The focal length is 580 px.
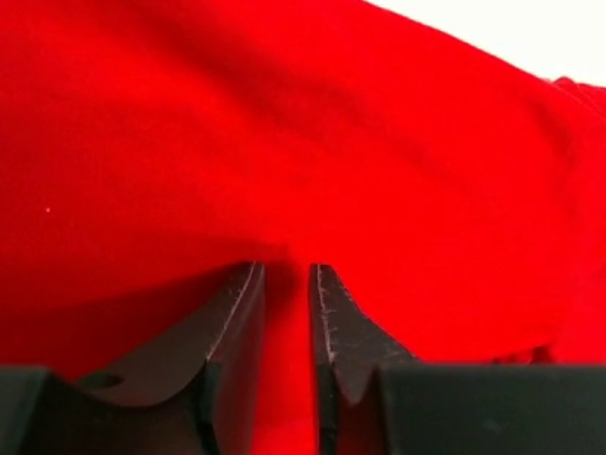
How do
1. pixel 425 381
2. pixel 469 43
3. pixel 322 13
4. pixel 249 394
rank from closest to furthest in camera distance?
pixel 425 381 < pixel 249 394 < pixel 322 13 < pixel 469 43

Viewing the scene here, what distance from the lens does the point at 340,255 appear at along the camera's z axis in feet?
0.56

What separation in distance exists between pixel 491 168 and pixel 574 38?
8.3 cm

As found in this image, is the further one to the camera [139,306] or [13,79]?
[139,306]

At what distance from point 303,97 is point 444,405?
0.12 meters

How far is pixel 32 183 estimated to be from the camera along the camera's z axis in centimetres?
11.1

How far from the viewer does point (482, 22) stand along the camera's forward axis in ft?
0.62

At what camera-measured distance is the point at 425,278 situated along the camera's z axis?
198 mm

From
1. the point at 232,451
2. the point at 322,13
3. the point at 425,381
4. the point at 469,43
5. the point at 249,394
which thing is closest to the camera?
the point at 425,381

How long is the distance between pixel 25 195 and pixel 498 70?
0.15 meters

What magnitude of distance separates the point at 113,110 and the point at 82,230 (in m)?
0.03

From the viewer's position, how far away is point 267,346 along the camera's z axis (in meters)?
0.16

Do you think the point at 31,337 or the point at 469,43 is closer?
the point at 31,337

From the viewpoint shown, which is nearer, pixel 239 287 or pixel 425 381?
pixel 425 381

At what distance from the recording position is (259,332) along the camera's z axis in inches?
5.24

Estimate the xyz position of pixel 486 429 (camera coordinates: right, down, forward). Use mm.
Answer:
(10, 11, 32)

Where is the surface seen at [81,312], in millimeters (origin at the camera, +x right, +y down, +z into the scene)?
(-48, 18, 125)

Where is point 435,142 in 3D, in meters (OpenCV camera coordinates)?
(0.041, -0.026, 0.177)

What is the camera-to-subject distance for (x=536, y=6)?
209 mm

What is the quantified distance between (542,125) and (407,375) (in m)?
0.21

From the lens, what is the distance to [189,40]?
120 millimetres

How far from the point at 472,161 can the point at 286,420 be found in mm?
102

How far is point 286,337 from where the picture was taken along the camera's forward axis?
16.4 cm
